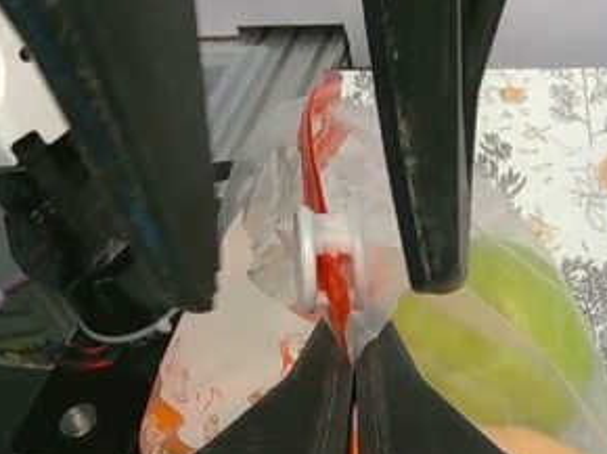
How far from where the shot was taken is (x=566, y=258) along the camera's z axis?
1.501 ft

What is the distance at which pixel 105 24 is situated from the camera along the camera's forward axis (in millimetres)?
92

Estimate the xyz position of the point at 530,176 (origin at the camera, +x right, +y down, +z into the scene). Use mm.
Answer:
(144, -32, 512)

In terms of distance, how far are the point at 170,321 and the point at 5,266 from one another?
15.5 cm

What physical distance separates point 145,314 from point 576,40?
386mm

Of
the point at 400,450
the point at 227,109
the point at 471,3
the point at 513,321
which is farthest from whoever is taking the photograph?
the point at 227,109

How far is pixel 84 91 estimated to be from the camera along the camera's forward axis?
0.09 metres

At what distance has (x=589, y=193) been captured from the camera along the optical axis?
1.613 feet

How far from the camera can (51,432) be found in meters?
0.44

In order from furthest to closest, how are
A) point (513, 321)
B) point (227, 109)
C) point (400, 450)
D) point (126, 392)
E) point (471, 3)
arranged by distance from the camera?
1. point (227, 109)
2. point (126, 392)
3. point (513, 321)
4. point (471, 3)
5. point (400, 450)

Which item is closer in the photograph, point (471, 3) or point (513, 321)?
point (471, 3)

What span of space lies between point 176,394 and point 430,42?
157 millimetres

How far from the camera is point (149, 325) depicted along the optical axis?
0.46 meters

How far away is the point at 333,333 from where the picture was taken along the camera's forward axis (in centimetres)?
12.7

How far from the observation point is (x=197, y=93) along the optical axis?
11.8cm

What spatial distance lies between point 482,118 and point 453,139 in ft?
1.61

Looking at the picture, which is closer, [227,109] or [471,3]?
[471,3]

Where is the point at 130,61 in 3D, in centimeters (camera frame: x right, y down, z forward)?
(-2.0, -1.9, 9.7)

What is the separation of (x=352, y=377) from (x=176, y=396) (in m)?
0.12

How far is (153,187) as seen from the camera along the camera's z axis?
0.327ft

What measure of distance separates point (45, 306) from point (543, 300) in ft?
1.15

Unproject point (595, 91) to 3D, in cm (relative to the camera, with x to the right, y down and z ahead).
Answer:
(20.5, -9.6, 56.3)

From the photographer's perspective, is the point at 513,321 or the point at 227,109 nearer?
the point at 513,321
